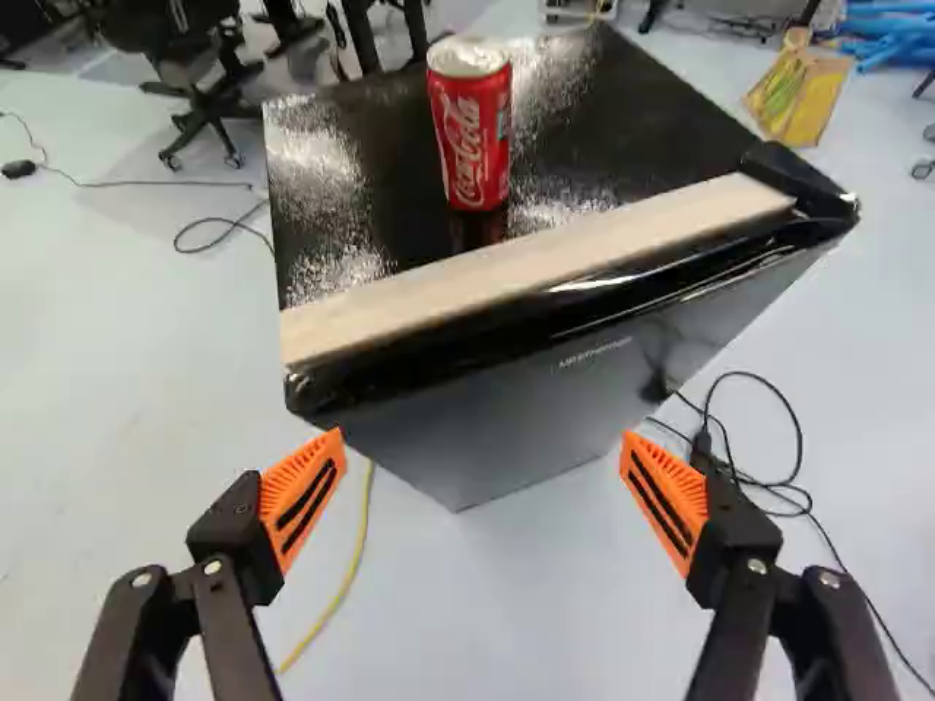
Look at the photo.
the red can_width = 0.057 m
the red can depth (from camera) = 0.250 m
